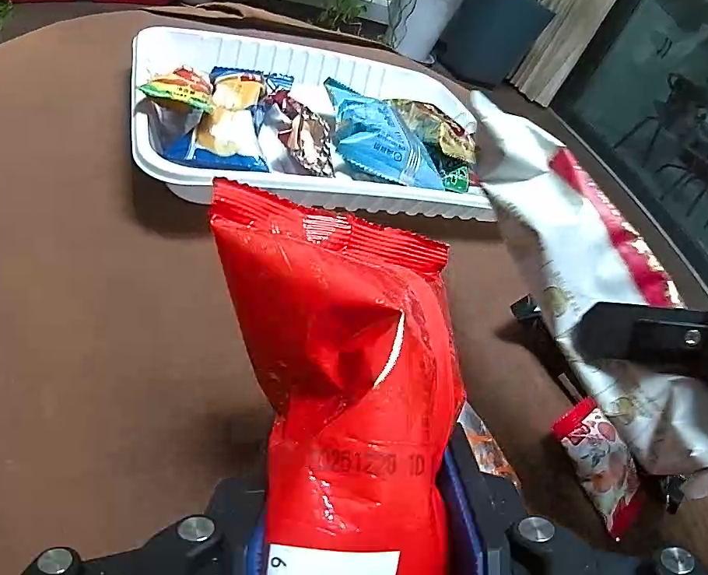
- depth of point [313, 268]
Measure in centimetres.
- 10.4 cm
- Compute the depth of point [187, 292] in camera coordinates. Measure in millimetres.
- 209 mm
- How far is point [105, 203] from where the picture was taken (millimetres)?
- 226 mm
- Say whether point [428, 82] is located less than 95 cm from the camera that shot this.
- Yes
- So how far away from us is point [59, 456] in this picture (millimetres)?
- 137 mm
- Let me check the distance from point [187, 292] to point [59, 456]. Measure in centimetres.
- 9.5 cm
